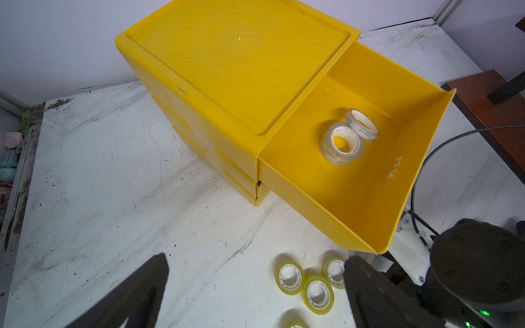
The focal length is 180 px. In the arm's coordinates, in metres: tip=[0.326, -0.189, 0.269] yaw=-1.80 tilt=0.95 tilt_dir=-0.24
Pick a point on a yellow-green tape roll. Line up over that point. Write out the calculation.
Yellow-green tape roll: pixel (288, 271)
Spot straight below the gripper: (256, 264)
Offset right in the image ≈ 0.054 m
Offset up in the image ≈ -0.011 m
Image right, in the arm's axes = (cos(yaw), sin(yaw)) = (cos(-1.80), sin(-1.80)) = (-0.227, -0.974)
Image up, in the arm's axes = (-sin(yaw), cos(yaw)) = (0.974, -0.227)
Move = offset right × image right + offset up × image up = 0.054 × (-0.227, -0.974) + (-0.011) × (0.974, -0.227) = (-0.023, -0.050) m
Target = tip + move = (0.326, -0.189) + (-0.023, -0.050) = (0.303, -0.239) m
Distance to move = √((-0.023)² + (-0.050)²) = 0.055 m
Lined up to begin with (within 0.02 m)? 0.055 ≥ 0.02, so no
